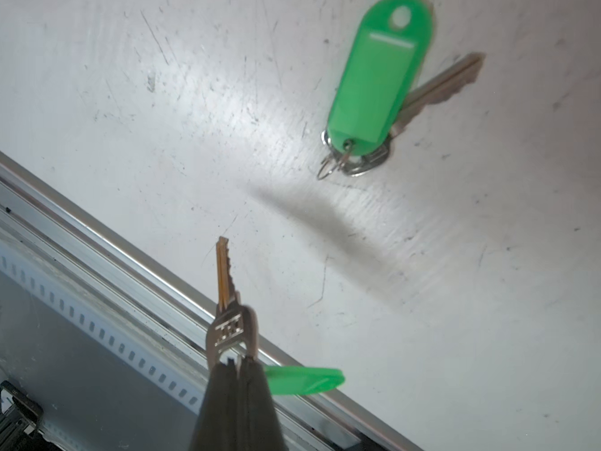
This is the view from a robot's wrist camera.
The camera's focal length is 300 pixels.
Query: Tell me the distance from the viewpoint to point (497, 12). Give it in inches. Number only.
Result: 3.9
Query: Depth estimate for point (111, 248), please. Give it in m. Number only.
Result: 0.188
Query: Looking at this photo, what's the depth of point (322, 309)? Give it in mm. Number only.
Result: 174
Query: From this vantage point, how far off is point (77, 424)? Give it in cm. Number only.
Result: 37.9
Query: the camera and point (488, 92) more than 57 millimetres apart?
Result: Yes
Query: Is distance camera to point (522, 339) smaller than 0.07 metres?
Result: No
